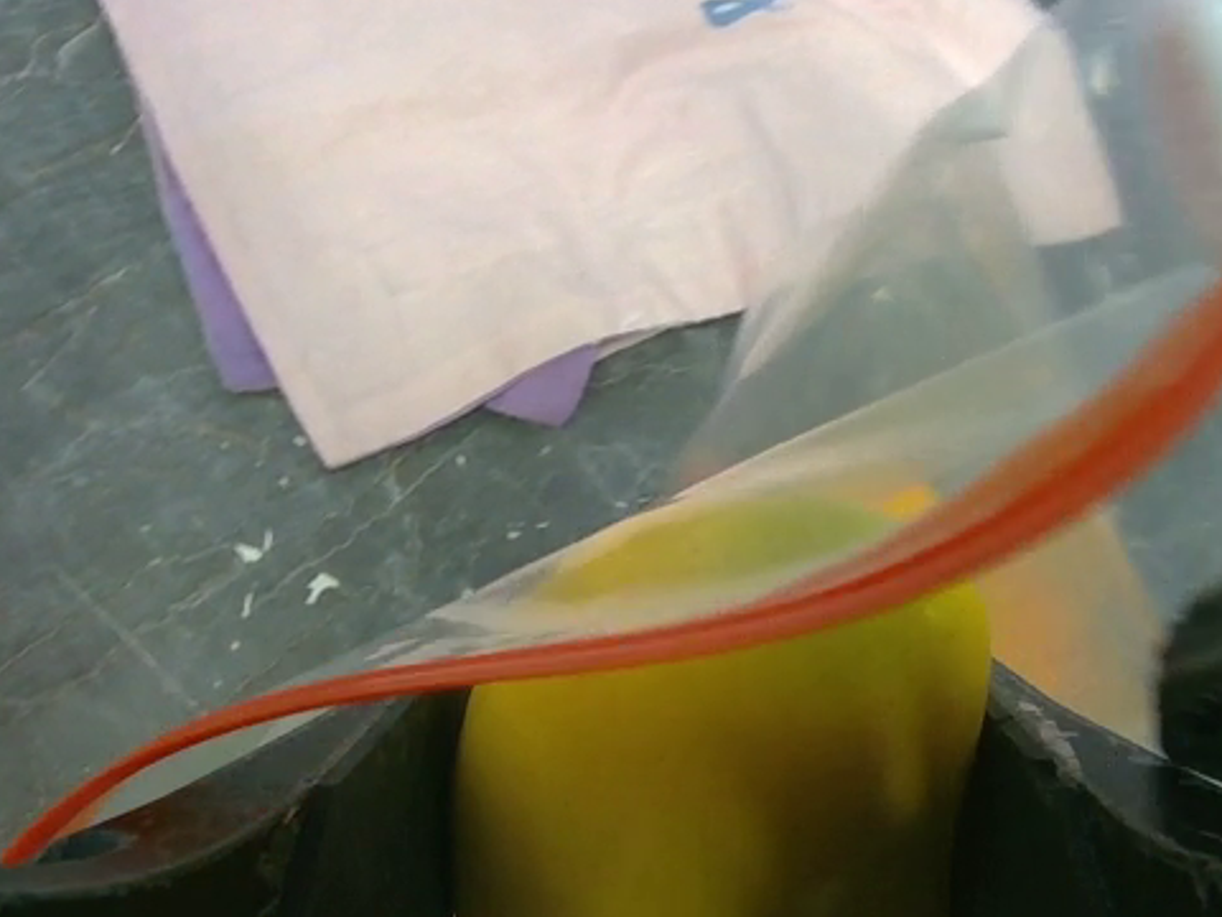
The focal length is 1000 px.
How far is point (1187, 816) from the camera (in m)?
0.080
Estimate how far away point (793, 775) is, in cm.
10.3
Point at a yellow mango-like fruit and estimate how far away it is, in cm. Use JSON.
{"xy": [714, 867], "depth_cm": 10.4}
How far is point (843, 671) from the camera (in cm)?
10.3
